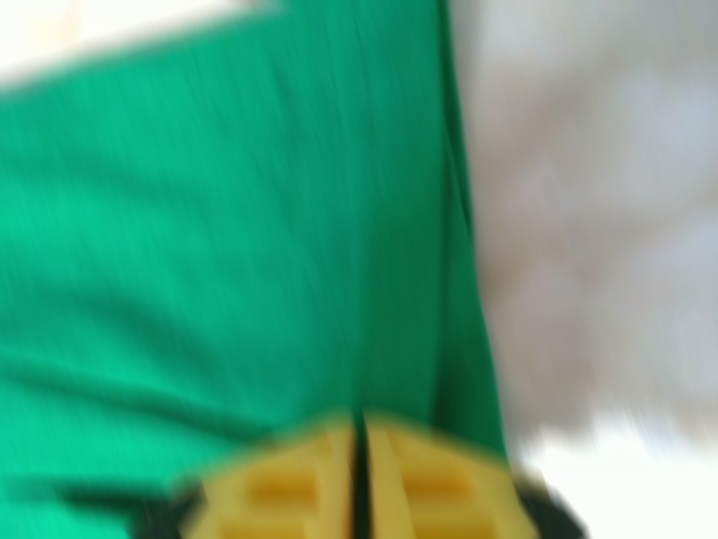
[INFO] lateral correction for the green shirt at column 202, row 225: left
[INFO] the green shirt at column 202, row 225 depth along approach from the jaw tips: 3.3 cm
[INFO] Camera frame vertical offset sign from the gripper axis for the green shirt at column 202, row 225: up
